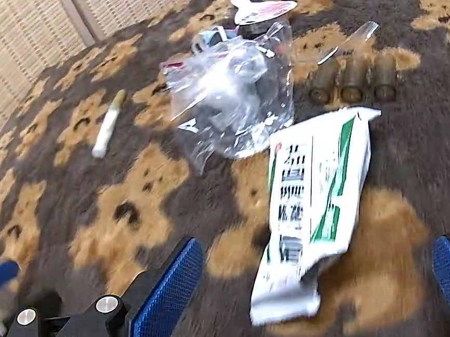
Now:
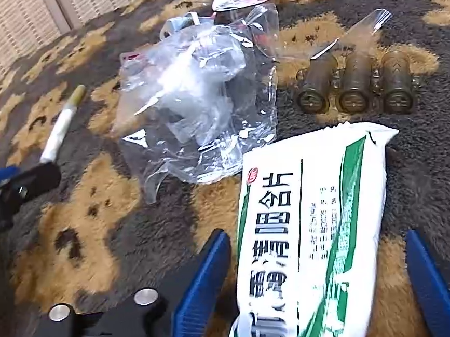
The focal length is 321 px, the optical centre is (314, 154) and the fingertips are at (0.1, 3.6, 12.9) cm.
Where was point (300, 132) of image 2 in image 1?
[311, 117]
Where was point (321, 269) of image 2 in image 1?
[324, 198]
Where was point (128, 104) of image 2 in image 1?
[178, 103]
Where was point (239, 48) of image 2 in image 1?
[263, 57]
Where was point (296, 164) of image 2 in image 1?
[308, 139]
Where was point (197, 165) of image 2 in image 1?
[234, 145]
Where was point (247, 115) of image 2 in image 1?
[271, 107]
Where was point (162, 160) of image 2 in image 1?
[208, 142]
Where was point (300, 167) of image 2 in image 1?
[311, 141]
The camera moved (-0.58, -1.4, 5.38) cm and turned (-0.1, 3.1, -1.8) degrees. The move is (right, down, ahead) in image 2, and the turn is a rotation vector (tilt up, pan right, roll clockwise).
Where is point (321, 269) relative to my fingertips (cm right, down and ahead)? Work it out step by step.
Match in image 1: (324, 198)
Lens distortion: small
Without the rotation = (324, 198) rotated by (0.1, -3.1, 1.8) degrees = (305, 197)
Parallax in y = 197 − 269 = -72 px
Pixels from centre = 197 − 154 = 43 px
Depth = (focal length × move down − pixels from centre × move ahead) / parallax = (321 × (-1.4) − 43 × 5.38) / (-72) = (-449.4 − 231.34) / (-72) = -680.74 / (-72) = 9.5 cm
Right of the camera = (x − centre x) × depth / focal length = (321 − 314) × 9.5 / 321 = 0.2 cm
Down from the camera = (y − centre y) × depth / focal length = (269 − 154) × 9.5 / 321 = 3.4 cm
From the fingertips = (right, down, depth) − fingertips = (0.2, 3.4, 9.5) − (0.1, 3.6, 12.9) = (0.1, -0.2, -3.4) cm
Between the fingers? maybe
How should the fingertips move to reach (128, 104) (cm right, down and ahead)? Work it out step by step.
Match in image 1: (178, 103)
Lens distortion: too large to triangulate
Estimated depth ≈ 14.2 cm
Right of the camera ≈ -9.4 cm
Down from the camera ≈ -2.5 cm
From the fingertips = (right, down, depth) − fingertips = (-9.4, -2.5, 14.2) − (0.1, 3.6, 12.9) = (-9.5, -6.1, 1.3) cm
Between the fingers? no
